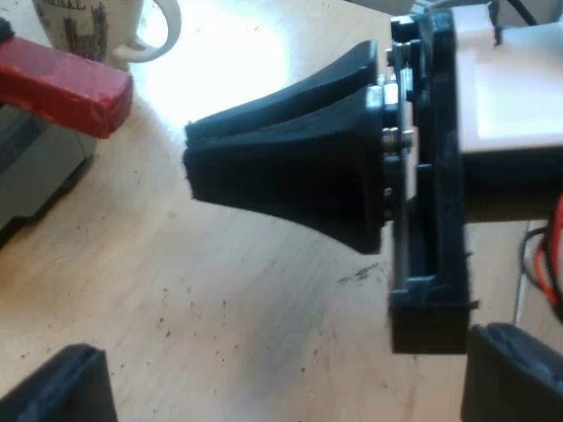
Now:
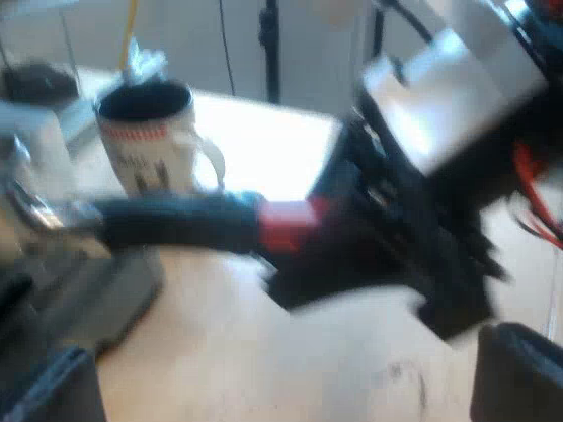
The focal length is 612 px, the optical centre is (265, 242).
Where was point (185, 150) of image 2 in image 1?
out of view
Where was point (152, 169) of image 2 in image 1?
[88, 14]
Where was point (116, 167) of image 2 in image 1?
[40, 5]
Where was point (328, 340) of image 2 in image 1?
[286, 237]
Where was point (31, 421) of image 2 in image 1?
on the gripper
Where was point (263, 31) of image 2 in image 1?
out of view
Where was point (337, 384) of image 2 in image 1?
[294, 286]
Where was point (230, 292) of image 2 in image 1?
[174, 175]
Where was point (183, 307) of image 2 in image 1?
[118, 186]
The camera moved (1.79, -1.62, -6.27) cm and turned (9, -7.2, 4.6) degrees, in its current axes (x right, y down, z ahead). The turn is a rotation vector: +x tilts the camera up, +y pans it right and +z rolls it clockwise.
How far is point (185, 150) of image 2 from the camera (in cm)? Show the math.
In image 1: out of view, so can't triangulate
Depth ~ 49.8 cm
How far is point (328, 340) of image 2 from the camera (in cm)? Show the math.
In image 1: (286, 237)
Lens distortion: small
With the camera's turn undone = (286, 237) rotated by (-9, 7.2, -4.6) degrees = (368, 330)
Parallax in x = 368 - 328 = 40 px
Pixels from centre = 368 - 265 = 103 px
Depth = (focal length * move right - pixels from centre * move ahead) / parallax = (612 * 1.79 - 103 * (-6.27)) / 40 = (1095.48 - (-645.81)) / 40 = 1741.29 / 40 = 43.5 cm
